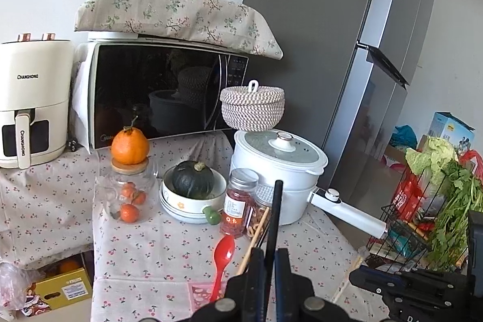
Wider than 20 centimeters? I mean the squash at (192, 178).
No
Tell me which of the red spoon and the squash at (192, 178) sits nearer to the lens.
The red spoon
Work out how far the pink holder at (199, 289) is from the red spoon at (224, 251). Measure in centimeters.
6.6 centimeters
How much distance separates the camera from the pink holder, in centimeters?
31.5 centimeters
